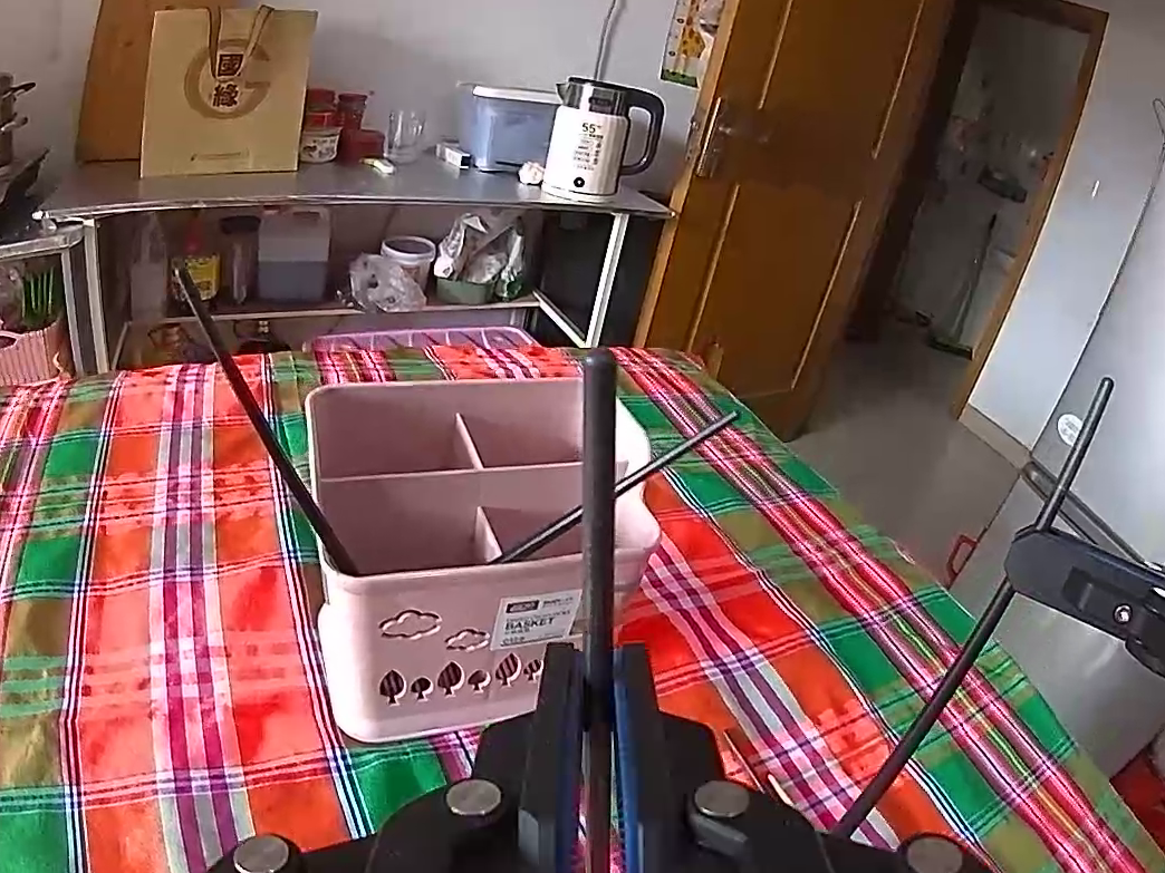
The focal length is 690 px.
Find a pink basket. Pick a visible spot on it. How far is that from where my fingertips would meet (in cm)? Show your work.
Where the fingertips would meet: pixel (600, 664), depth ~ 13.1 cm
Pink basket: pixel (432, 477), depth ~ 28.9 cm
Ahead = object depth - fingertip depth = 28.9 - 13.1 = 15.8 cm
Right of the fingertips ~ -7.2 cm
Down from the fingertips ~ -3.8 cm
Total distance = sqrt(ahead**2 + right**2 + down**2) = sqrt(15.8**2 + (-7.2)**2 + (-3.8)**2) = 17.8 cm
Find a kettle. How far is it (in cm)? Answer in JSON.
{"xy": [587, 141], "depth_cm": 117.8}
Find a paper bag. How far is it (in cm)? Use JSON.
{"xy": [228, 70], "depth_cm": 92.2}
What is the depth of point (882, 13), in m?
1.30
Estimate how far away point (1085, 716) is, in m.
0.90
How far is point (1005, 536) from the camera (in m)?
1.04
